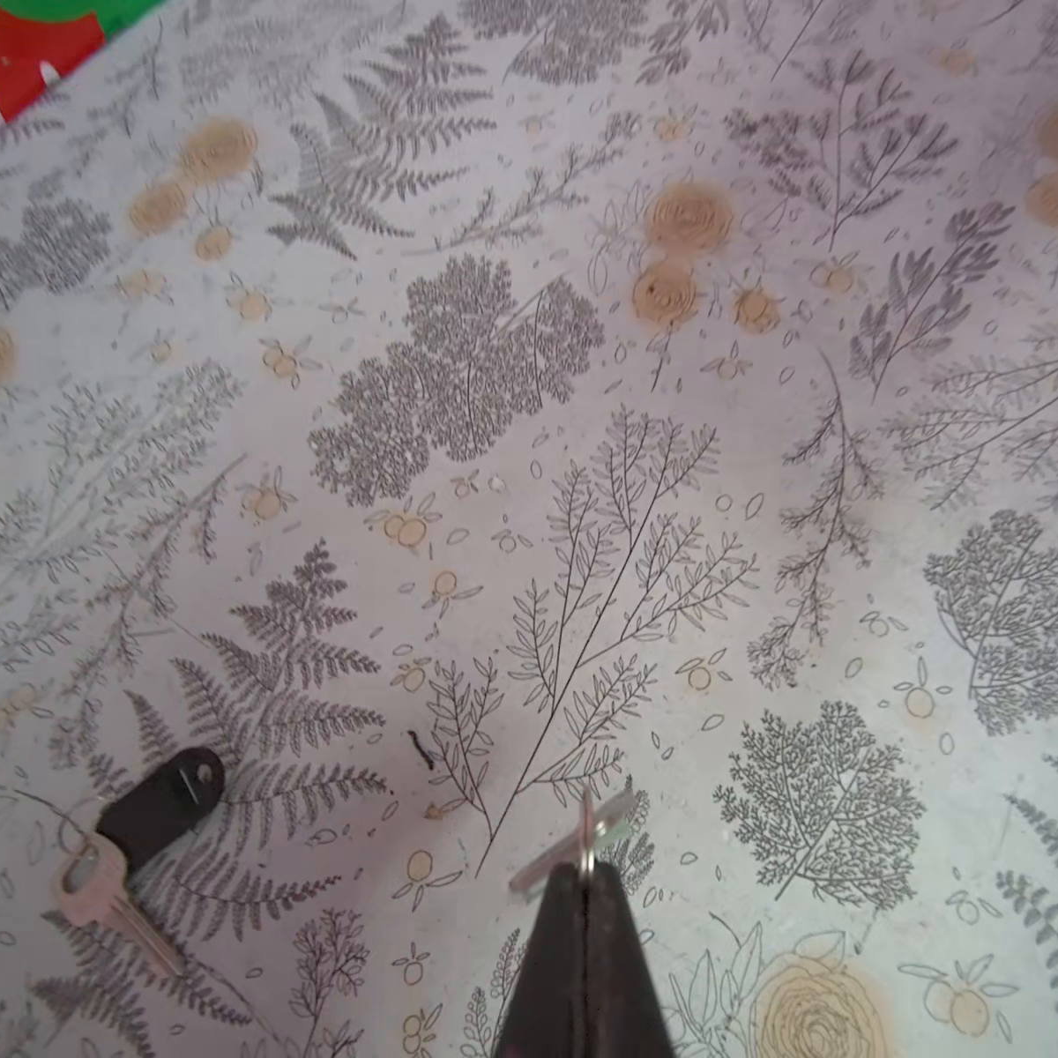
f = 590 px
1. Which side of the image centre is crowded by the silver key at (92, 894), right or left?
Left.
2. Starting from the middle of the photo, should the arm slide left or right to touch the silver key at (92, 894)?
Left.
